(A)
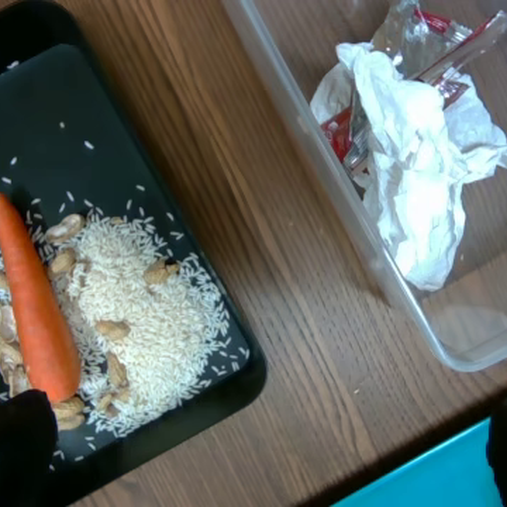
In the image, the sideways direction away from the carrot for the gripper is right.
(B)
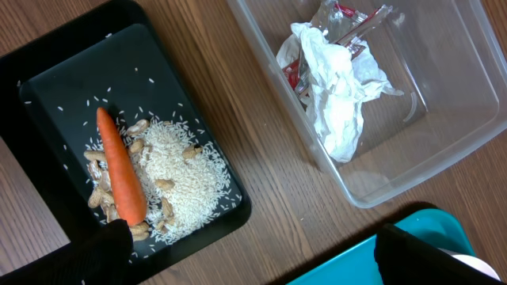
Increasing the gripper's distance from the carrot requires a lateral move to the right.
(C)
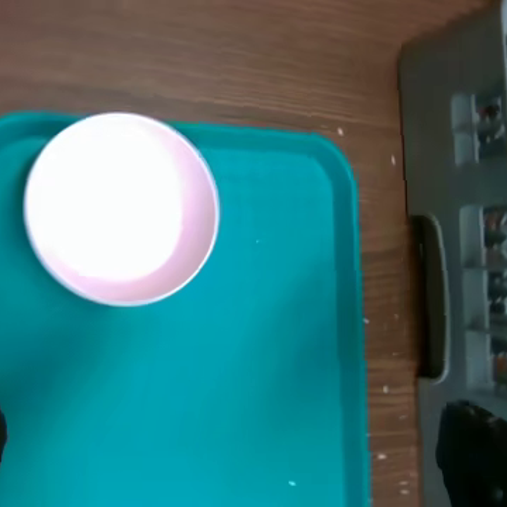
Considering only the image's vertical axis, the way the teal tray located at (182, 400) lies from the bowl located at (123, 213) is down.
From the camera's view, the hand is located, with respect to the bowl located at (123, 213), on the right.
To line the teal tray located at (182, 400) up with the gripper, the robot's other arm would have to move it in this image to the right.
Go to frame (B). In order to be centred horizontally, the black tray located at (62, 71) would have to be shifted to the right.
